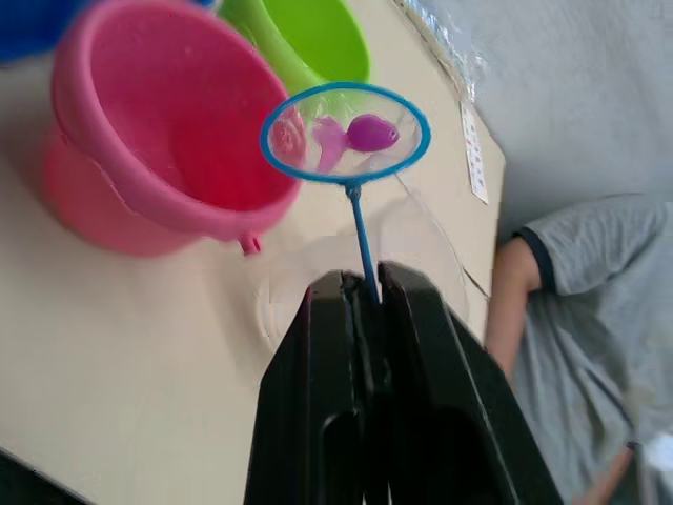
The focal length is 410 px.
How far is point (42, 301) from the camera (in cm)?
20.3
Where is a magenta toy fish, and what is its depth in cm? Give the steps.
Position in the image: (370, 133)
Endpoints: (320, 146), (398, 134)
Apparent span = sqrt((398 - 320)^2 + (146 - 134)^2) = 79 px
True span ≈ 3.5 cm
Distance from the camera = focal length * true span / apparent span = 410 * 3.5 / 79 = 18.2 cm
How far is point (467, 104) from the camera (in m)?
0.76
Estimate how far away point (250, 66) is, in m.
0.22
